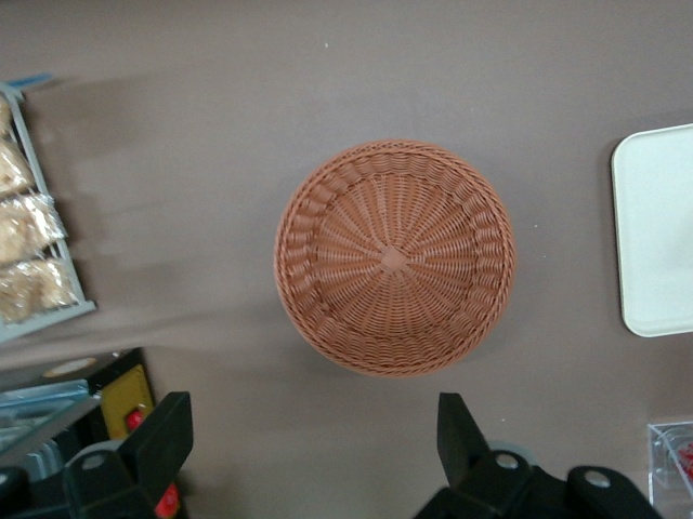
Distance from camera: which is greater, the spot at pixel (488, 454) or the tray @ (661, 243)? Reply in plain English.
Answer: Depth comparison of the spot at pixel (488, 454) and the tray @ (661, 243): the farther is the tray @ (661, 243).
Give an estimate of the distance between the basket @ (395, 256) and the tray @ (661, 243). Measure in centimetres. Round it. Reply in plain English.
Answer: The estimated distance from the tray @ (661, 243) to the basket @ (395, 256) is 34 cm.
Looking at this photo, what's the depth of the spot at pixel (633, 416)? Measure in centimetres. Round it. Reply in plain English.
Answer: The distance from the camera to the spot at pixel (633, 416) is 58 cm.
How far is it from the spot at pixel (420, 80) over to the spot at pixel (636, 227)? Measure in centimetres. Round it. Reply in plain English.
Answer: The distance of the spot at pixel (420, 80) from the spot at pixel (636, 227) is about 34 cm.
